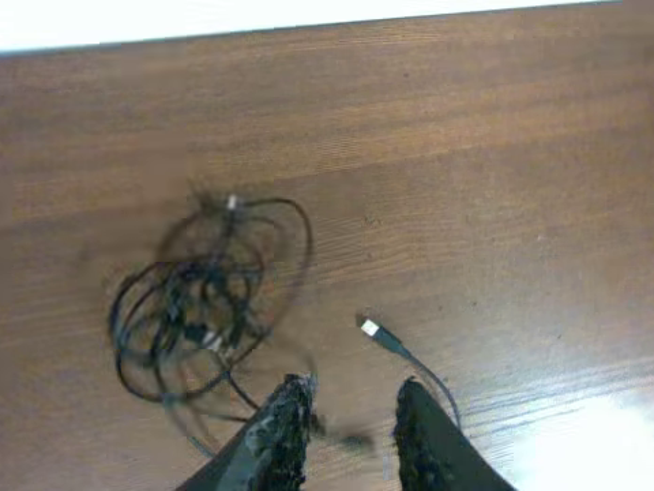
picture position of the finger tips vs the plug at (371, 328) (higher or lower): lower
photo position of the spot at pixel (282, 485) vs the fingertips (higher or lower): lower
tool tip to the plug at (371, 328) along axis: 10.2 inches
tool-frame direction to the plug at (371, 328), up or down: down
